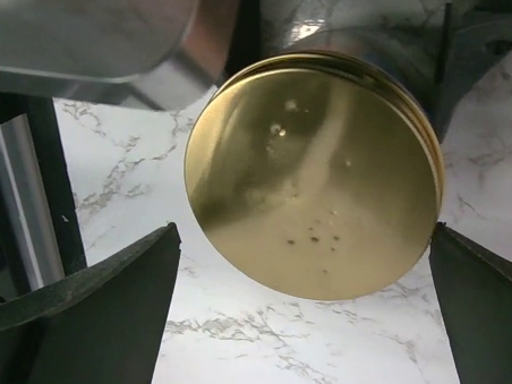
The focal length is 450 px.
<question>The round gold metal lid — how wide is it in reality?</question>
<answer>0.079 m</answer>
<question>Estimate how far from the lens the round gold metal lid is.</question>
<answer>0.134 m</answer>
